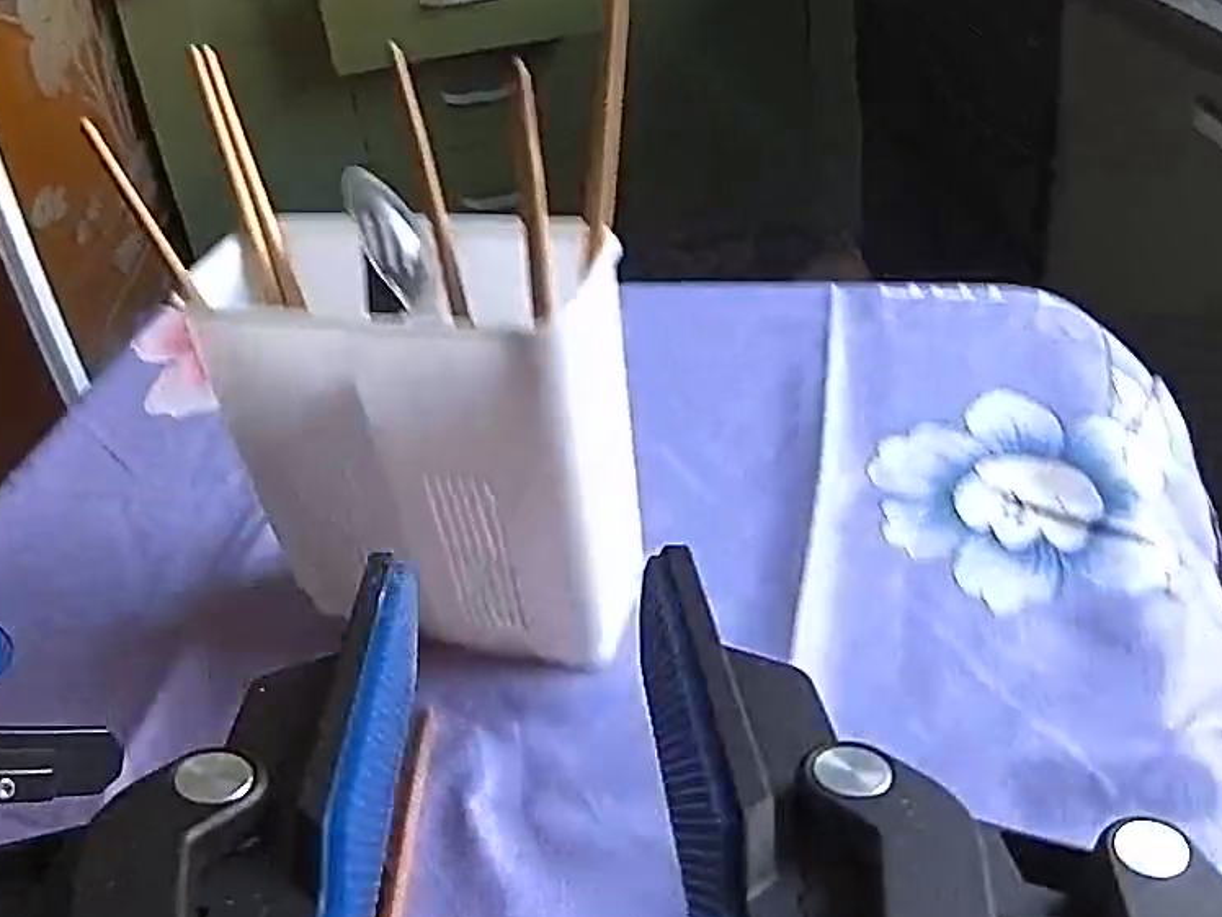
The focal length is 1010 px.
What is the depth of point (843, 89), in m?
1.69
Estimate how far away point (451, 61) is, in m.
1.79
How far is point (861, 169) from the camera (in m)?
1.68
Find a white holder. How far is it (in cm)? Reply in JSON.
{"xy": [474, 450], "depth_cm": 31.1}
